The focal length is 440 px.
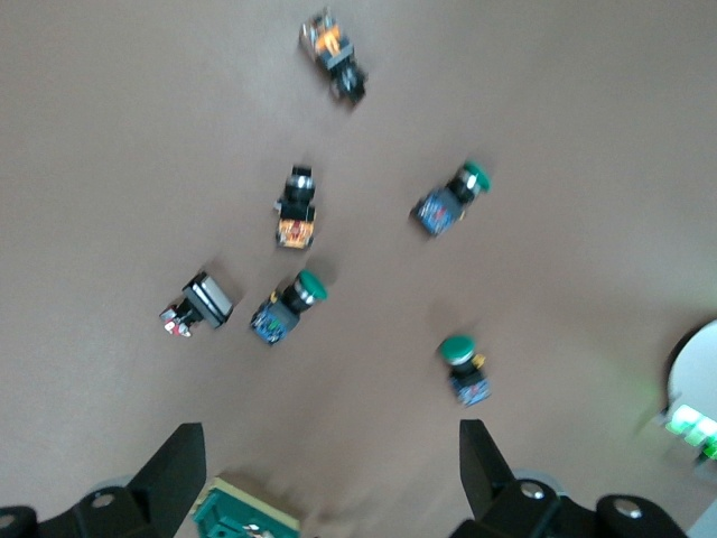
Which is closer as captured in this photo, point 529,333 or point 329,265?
point 329,265

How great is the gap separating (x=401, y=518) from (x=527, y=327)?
0.29 meters

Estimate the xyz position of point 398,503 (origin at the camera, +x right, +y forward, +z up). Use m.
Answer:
(0.047, 0.549, -0.297)

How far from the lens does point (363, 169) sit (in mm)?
437

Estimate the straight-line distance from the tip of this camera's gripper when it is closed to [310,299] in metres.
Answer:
0.27

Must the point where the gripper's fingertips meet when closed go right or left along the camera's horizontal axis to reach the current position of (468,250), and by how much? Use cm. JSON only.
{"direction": "right", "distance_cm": 13.0}

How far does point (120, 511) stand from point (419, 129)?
0.41 m

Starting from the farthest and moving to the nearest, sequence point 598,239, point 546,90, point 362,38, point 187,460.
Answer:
point 598,239, point 546,90, point 362,38, point 187,460

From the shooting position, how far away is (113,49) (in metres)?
0.37

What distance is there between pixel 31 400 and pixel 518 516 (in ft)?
1.66

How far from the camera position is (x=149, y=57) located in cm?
38.0

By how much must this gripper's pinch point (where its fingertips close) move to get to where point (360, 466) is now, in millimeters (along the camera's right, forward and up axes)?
(10, 361, -179)

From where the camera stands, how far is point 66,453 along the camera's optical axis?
0.45m

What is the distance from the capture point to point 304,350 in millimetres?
474

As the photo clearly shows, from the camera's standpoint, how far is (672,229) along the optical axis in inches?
20.46

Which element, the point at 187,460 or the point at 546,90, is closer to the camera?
the point at 187,460

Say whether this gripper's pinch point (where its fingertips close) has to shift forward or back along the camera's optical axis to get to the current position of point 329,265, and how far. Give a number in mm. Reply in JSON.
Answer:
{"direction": "forward", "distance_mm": 292}

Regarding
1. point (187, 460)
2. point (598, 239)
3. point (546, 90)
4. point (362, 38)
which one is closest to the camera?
point (187, 460)

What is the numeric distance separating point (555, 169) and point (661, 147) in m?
0.13

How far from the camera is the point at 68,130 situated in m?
0.38

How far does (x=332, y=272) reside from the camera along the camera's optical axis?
0.46 metres

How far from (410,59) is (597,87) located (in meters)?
0.21

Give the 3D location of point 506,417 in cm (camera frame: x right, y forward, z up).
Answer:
(18.4, 54.6, -18.6)

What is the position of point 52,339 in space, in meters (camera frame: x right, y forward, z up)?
(-0.305, 0.424, -0.067)

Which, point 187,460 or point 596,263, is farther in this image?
point 596,263

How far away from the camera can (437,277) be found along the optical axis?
1.577 ft

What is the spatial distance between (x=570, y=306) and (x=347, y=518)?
0.38 metres
